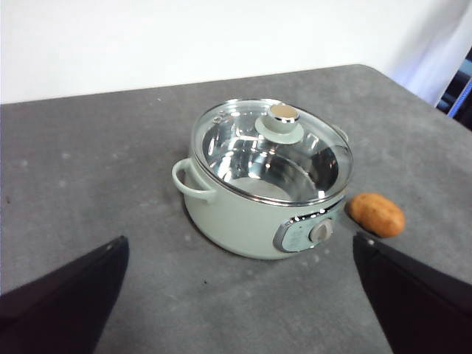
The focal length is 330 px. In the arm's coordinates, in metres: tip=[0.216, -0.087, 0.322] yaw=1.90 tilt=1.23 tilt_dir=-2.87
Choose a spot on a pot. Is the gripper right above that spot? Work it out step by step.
Pot: pixel (251, 214)
Where the gripper would land: below the picture
Gap right in the picture ≈ 0.042 m
Gap up in the picture ≈ 0.202 m
Picture right, in the arm's axes = (cos(yaw), sin(yaw)) = (cos(1.90), sin(1.90)) = (-0.323, 0.946)
Picture up, in the arm's axes = (-sin(yaw), cos(yaw)) = (-0.946, -0.323)
Move = gap right × picture right + gap up × picture up = 0.042 × (-0.323, 0.946) + 0.202 × (-0.946, -0.323) = (-0.205, -0.026) m
New position = tip + move = (0.216, -0.087) + (-0.205, -0.026) = (0.011, -0.113) m
Length of the move = √((-0.205)² + (-0.026)²) = 0.207 m
Lined up (within 0.02 m)? 0.207 ≥ 0.02, so no
